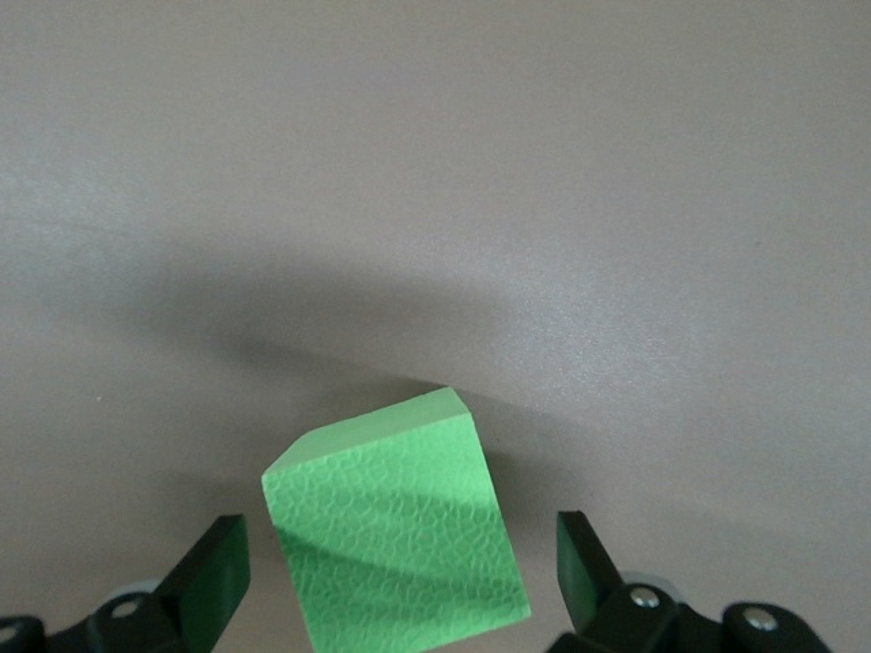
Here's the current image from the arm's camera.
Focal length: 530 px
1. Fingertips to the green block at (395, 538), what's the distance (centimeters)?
I'd put it at 2.7cm.
